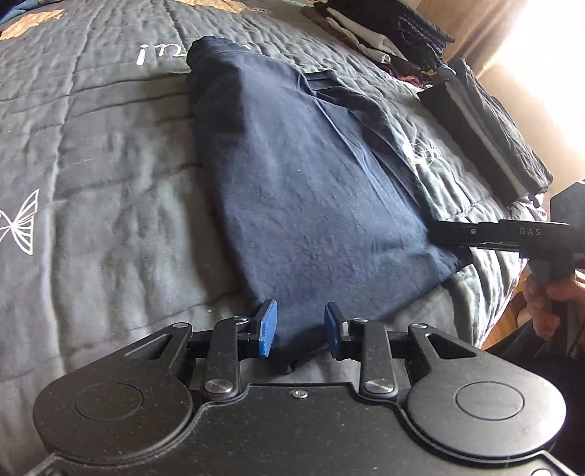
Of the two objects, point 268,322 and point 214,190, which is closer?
point 268,322

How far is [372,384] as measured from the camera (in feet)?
0.20

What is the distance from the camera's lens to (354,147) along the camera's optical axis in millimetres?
261

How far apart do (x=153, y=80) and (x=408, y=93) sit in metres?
0.57

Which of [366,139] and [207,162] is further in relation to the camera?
[366,139]

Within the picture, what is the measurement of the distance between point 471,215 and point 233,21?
0.60m

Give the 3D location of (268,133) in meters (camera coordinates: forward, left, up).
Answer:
(0.209, 0.025, 0.089)

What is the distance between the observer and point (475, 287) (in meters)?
0.27

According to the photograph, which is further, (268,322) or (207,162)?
(207,162)

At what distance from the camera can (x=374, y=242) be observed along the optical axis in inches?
8.19

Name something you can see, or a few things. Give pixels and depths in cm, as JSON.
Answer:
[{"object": "bed", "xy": [109, 175], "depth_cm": 16.5}, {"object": "navy shirt", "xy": [310, 204], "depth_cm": 20.2}]

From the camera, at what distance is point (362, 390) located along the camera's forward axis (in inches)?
2.38

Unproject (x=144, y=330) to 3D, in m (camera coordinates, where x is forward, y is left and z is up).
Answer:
(0.130, 0.086, -0.049)

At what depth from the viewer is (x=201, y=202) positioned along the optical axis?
183 millimetres

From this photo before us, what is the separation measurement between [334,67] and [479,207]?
1.208 ft

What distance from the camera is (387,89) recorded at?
19.34 inches

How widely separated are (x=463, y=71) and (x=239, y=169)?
592mm

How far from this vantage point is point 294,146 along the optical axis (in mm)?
220
